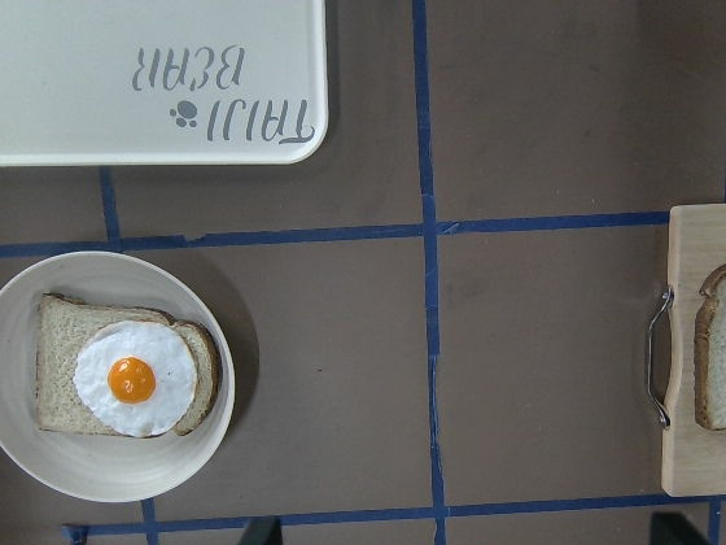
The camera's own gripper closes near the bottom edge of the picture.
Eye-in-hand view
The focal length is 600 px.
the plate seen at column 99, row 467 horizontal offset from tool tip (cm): left by 27.2
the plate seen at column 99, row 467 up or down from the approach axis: down
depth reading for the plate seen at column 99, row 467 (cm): 48.5
